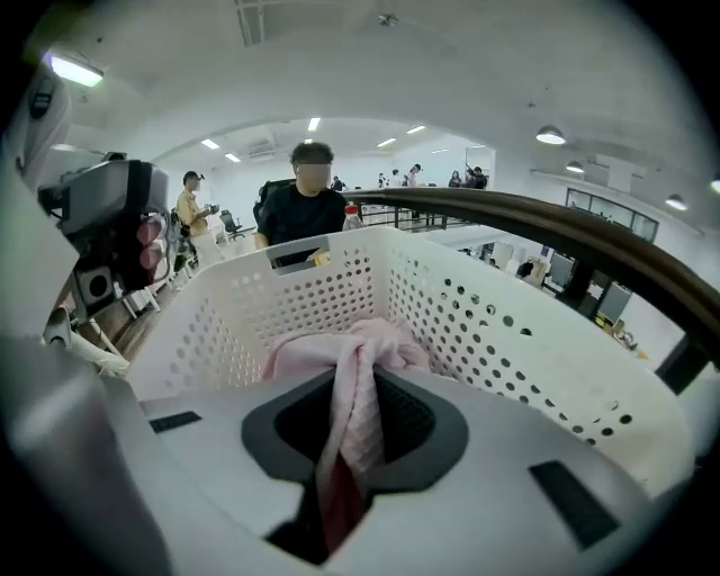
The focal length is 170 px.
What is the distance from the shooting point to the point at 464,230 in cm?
324.1

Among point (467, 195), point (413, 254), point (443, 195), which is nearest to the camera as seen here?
point (413, 254)

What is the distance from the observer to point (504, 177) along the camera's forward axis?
131.09 inches

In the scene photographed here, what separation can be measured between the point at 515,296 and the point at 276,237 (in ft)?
3.48

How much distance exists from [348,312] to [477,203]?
380 millimetres

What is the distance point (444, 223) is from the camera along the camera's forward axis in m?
3.64

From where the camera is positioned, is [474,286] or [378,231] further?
[378,231]

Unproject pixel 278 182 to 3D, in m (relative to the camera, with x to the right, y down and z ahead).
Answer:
(-0.609, -0.748, 1.061)

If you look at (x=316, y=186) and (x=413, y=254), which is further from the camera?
(x=316, y=186)

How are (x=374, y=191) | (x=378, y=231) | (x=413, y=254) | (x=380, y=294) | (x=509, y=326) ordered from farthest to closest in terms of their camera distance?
1. (x=374, y=191)
2. (x=380, y=294)
3. (x=378, y=231)
4. (x=413, y=254)
5. (x=509, y=326)

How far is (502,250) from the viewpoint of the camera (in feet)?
16.75

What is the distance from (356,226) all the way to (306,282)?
23.8cm

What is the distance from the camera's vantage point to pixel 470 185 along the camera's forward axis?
12.497 ft

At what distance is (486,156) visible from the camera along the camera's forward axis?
3205 mm

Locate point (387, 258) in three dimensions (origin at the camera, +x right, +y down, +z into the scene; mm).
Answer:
(41, -40, 256)

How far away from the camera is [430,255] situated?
0.592 feet

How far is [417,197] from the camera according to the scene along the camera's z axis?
0.50 meters

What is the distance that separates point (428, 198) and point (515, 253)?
7.31 metres

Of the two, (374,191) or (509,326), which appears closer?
(509,326)

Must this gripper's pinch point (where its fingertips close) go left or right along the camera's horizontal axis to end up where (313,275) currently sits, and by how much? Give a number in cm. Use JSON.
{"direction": "left", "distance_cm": 5.8}

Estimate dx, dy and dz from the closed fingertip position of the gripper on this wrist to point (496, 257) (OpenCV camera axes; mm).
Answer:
(5013, -1059, 5115)

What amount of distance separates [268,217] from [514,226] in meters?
1.07

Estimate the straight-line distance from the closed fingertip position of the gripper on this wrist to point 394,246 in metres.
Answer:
0.18

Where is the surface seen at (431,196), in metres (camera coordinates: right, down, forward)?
(0.210, -0.263, 0.451)

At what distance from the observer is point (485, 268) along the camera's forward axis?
0.413 feet

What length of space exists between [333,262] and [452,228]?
3.81m
